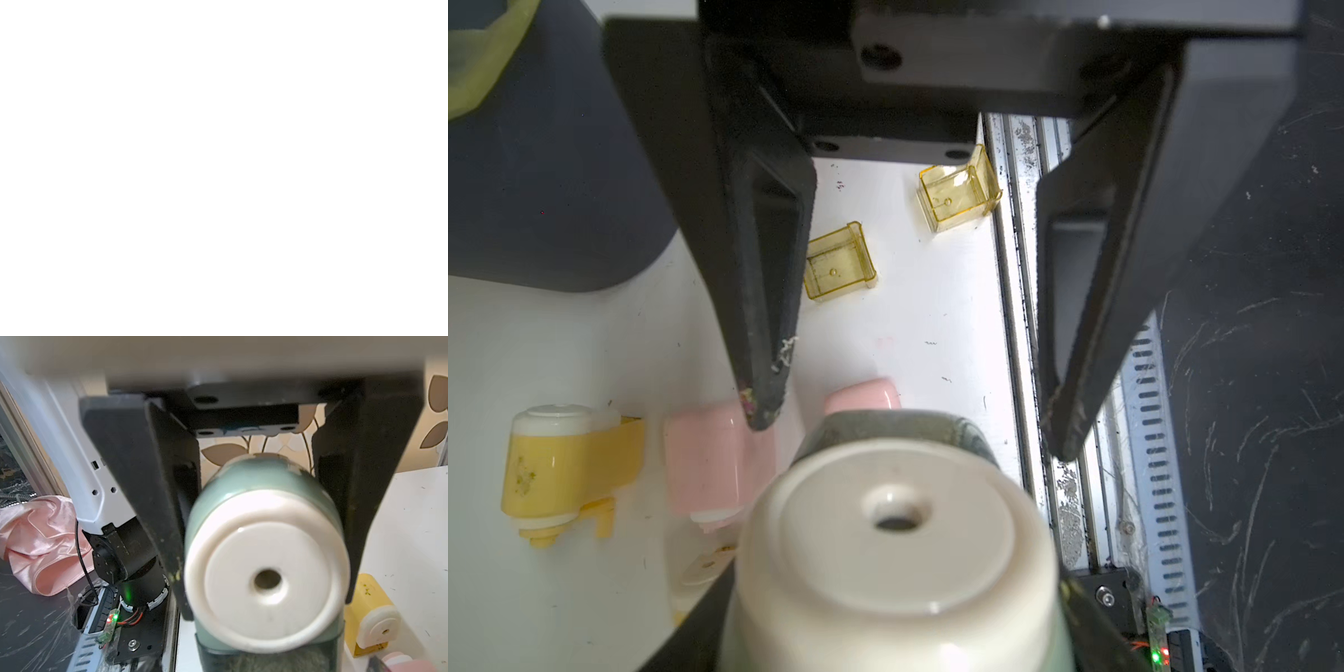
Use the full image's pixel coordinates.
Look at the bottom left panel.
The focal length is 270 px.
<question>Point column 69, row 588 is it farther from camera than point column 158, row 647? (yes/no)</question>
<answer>yes</answer>
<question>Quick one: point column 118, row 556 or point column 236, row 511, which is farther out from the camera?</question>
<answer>point column 118, row 556</answer>
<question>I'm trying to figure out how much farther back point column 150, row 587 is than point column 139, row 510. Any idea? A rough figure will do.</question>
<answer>~300 mm</answer>
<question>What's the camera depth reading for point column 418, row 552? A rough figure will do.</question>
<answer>~409 mm</answer>
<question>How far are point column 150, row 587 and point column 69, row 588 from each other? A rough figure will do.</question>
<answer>~181 mm</answer>
